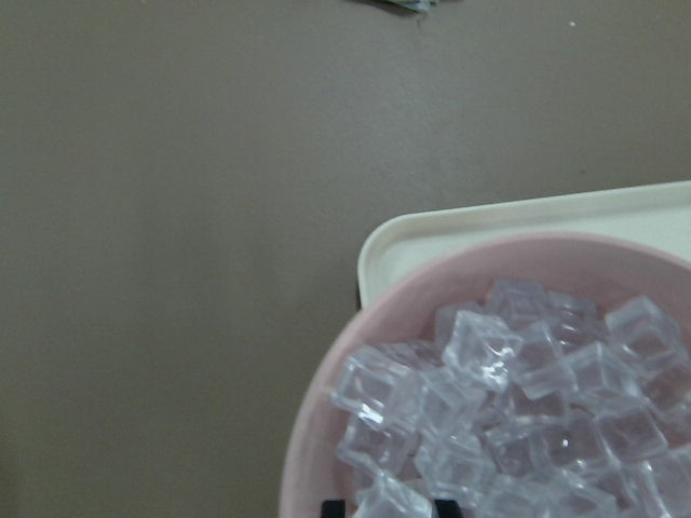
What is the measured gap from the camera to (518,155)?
32.3 cm

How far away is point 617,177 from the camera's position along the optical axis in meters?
0.313

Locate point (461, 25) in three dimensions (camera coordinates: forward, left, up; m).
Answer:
(0.365, -0.084, 0.170)

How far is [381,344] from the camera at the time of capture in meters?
0.212

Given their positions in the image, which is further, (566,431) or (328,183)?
(328,183)

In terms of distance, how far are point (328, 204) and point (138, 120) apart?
151 millimetres

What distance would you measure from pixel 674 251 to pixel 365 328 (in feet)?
0.681

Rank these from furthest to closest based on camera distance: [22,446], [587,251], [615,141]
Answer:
[615,141], [22,446], [587,251]

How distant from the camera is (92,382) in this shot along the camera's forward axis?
28.4cm

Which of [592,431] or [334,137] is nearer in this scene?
[592,431]

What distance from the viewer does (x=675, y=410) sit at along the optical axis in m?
0.210

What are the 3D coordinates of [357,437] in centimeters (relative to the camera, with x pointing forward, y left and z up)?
(19.9, -0.4, -7.2)

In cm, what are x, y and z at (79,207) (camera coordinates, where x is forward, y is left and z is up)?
(32.6, 17.5, 3.2)

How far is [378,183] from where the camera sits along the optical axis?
12.64 inches

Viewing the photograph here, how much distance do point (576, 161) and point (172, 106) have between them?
275 mm

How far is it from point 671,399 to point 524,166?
163mm

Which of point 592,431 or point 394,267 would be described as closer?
point 592,431

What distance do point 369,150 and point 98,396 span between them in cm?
22.1

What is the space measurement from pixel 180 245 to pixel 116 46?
0.584 feet

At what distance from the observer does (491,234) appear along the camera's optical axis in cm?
30.2

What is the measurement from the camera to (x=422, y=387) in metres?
0.204

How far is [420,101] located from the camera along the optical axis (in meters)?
0.342

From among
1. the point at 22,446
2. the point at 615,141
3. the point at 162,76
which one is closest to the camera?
the point at 22,446
